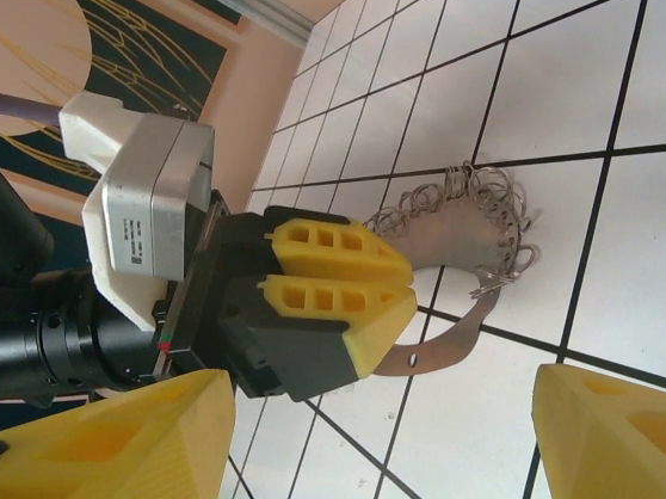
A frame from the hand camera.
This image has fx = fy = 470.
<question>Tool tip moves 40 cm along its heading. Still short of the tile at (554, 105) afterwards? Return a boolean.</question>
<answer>False</answer>
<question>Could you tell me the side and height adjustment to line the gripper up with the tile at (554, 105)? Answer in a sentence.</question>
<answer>Move the gripper 10.4 cm right and 0.8 cm up.</answer>
